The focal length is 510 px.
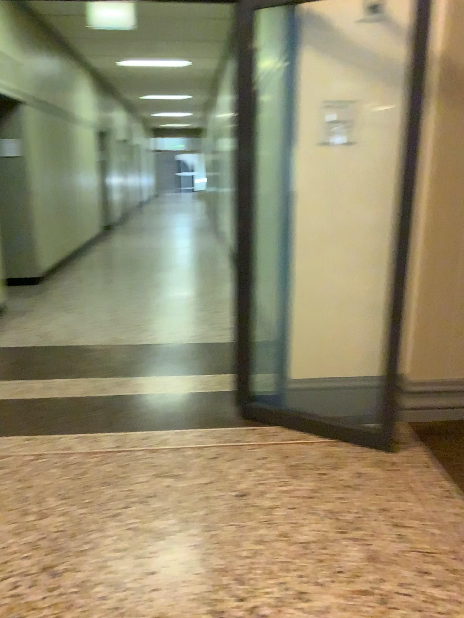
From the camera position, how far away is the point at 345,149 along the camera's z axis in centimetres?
283

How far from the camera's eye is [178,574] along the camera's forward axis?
1.90 metres

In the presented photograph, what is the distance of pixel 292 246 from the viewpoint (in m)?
2.93

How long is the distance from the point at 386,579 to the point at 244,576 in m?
0.52

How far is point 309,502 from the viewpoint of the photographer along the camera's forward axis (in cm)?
231

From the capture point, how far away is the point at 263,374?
10.2 feet

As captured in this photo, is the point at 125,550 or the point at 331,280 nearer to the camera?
the point at 125,550

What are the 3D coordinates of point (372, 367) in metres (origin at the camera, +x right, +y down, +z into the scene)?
(0.86, 0.39, 3.13)

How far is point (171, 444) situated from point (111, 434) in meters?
0.37

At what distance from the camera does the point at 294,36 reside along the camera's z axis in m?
2.66

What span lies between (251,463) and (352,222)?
1448 mm

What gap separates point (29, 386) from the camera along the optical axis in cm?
350

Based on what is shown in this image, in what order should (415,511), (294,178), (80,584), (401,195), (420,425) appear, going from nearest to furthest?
(80,584), (415,511), (401,195), (294,178), (420,425)

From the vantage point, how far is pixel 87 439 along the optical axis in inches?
112

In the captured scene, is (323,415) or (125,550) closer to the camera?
(125,550)

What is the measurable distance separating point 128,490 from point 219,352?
6.10 ft

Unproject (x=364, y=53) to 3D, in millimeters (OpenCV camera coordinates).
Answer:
(706, -1316, 2711)

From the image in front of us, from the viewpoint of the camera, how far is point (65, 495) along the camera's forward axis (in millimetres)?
2359

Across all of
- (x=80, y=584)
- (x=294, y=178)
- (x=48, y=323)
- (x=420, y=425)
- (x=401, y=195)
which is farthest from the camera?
(x=48, y=323)

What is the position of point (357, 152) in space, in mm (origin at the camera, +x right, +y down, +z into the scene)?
(699, -829, 2836)

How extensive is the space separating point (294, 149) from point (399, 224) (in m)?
0.70

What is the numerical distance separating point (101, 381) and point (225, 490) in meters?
1.53

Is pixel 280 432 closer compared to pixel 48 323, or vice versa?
pixel 280 432
